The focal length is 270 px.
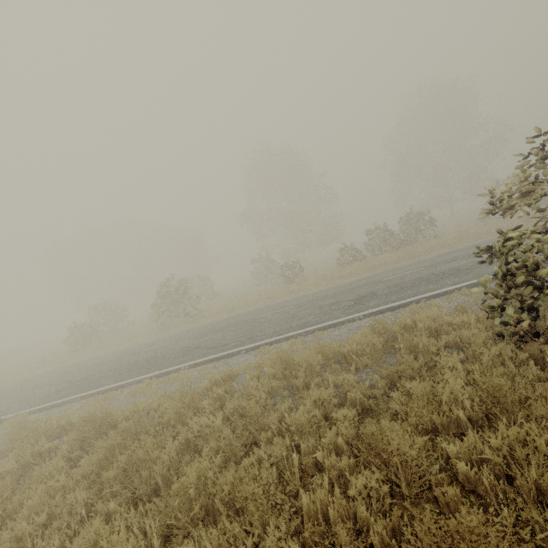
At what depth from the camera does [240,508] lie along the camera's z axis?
3184 mm

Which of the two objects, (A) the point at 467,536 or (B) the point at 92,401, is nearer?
(A) the point at 467,536

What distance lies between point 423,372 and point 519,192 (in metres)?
3.56

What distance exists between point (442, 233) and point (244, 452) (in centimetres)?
2584

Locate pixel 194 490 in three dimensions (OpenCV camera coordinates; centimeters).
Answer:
(-95, 260, 330)

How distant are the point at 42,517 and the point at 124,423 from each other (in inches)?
60.7

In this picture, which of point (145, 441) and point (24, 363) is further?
point (24, 363)

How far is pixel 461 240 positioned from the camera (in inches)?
696

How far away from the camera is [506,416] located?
324 centimetres

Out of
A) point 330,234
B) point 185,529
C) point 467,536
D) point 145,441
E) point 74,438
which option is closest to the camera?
point 467,536

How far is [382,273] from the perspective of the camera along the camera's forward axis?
14016 mm

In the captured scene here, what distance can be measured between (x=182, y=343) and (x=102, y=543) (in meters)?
9.23

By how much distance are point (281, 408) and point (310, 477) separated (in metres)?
1.18

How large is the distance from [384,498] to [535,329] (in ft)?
12.2

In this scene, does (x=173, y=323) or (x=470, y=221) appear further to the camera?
(x=470, y=221)

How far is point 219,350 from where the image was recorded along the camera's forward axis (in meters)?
9.40

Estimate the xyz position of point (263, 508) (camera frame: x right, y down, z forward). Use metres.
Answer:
(-0.11, 2.48, 2.90)

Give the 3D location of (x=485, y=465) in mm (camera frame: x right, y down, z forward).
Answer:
(2080, 1878, 2689)

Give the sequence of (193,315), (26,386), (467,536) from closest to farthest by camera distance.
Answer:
1. (467,536)
2. (26,386)
3. (193,315)

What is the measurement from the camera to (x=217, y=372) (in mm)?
7754

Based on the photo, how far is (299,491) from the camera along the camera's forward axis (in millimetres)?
3412

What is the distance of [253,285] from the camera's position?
3048cm

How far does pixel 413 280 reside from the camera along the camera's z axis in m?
10.4
